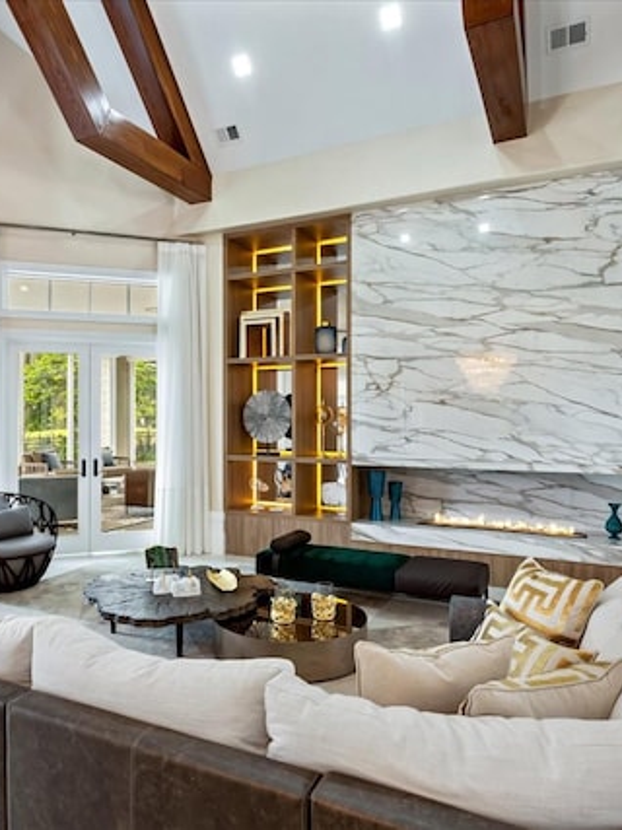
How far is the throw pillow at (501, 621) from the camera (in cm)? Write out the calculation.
Edge pixels: (475, 630), (527, 630)
Actual size ≈ 18.9 cm
Size in pixels = 527 - 475 = 52 px
Focal length ≈ 650 px
Depth = focal length × actual size / size in pixels = 650 × 18.9 / 52 = 236.2 cm
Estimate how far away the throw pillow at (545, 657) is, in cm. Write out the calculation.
Edge pixels: (509, 666), (595, 656)
Actual size ≈ 23.3 cm
Size in pixels = √((595 - 509)² + (666 - 656)²) = 87 px
Depth = focal length × actual size / size in pixels = 650 × 23.3 / 87 = 174.1 cm
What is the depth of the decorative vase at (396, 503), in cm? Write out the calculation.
Edge pixels: (395, 480), (395, 521)
Actual size ≈ 37.9 cm
Size in pixels = 521 - 480 = 41 px
Depth = focal length × actual size / size in pixels = 650 × 37.9 / 41 = 600.9 cm
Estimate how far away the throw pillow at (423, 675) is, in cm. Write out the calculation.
Edge pixels: (355, 677), (506, 674)
Actual size ≈ 37.6 cm
Size in pixels = √((506 - 355)² + (677 - 674)²) = 151 px
Depth = focal length × actual size / size in pixels = 650 × 37.6 / 151 = 161.9 cm
